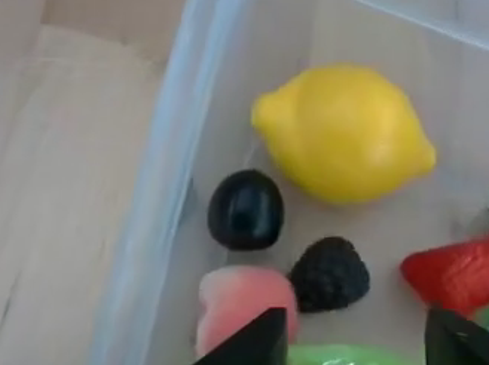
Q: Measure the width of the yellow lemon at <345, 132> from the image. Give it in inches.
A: Roughly 1.8 in
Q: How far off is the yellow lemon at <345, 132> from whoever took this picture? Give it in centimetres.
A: Roughly 14.1 cm
